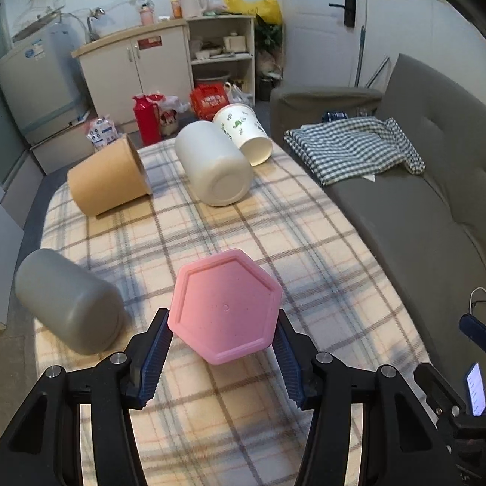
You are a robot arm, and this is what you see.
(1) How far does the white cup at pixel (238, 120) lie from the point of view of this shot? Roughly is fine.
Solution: about 0.28 meters
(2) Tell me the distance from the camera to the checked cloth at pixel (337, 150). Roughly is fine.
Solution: about 0.63 meters
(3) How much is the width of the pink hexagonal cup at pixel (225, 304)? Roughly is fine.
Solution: about 0.05 meters
